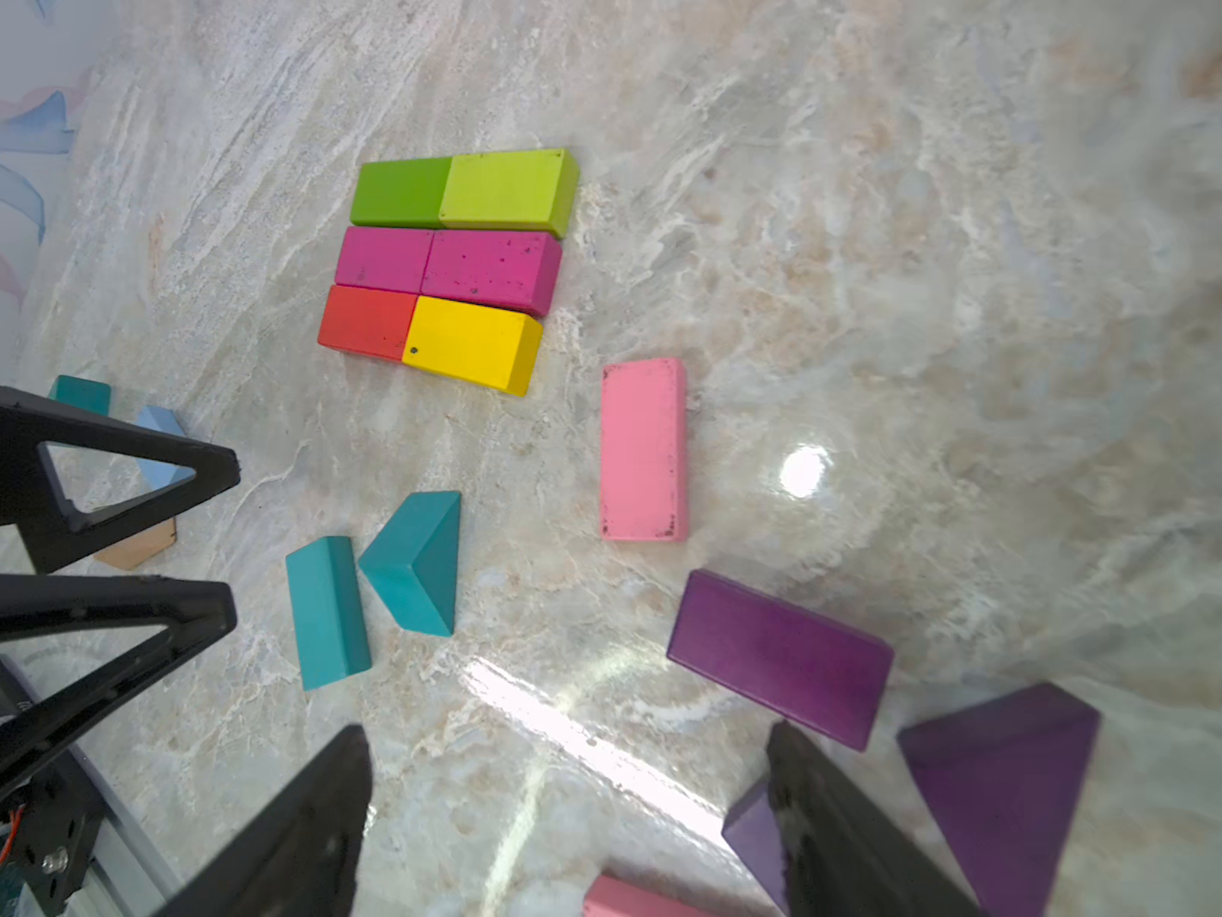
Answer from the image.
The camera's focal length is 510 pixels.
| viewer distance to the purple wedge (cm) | 11.8 |
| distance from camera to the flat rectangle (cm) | 23.0 |
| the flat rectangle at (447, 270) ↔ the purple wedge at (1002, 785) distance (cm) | 24.3 |
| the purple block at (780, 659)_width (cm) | 3.0 |
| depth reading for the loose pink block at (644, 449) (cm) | 18.0 |
